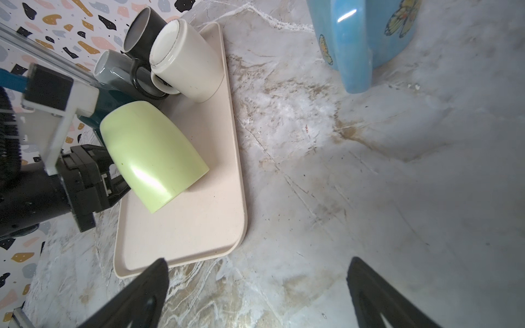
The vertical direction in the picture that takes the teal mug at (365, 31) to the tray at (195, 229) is down.
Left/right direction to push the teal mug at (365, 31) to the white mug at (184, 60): left.
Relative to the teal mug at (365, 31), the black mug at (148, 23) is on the left in the image.
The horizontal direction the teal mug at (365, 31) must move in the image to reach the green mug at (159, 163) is left.
